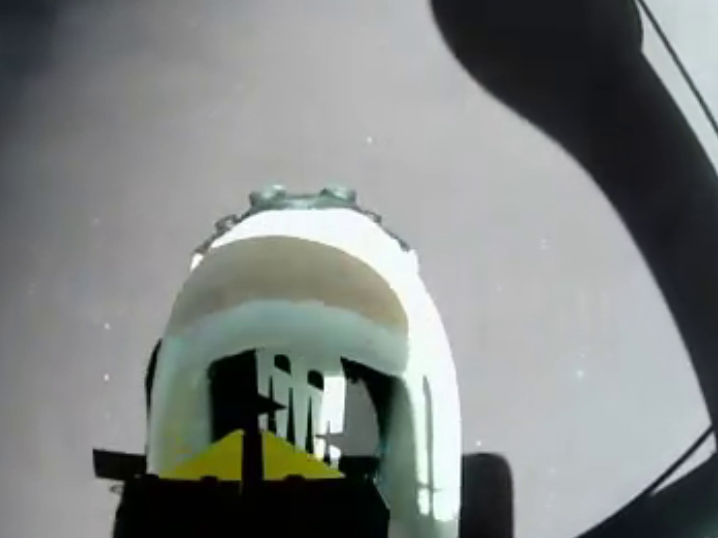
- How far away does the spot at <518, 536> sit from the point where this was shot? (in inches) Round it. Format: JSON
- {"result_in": 8}
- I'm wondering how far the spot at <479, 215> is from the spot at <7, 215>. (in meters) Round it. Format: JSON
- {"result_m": 0.23}
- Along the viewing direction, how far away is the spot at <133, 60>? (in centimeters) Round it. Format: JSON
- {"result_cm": 17}
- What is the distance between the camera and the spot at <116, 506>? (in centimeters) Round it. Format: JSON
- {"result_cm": 17}
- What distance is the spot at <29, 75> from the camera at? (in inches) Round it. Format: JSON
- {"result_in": 7}
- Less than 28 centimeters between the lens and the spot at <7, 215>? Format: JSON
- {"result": true}
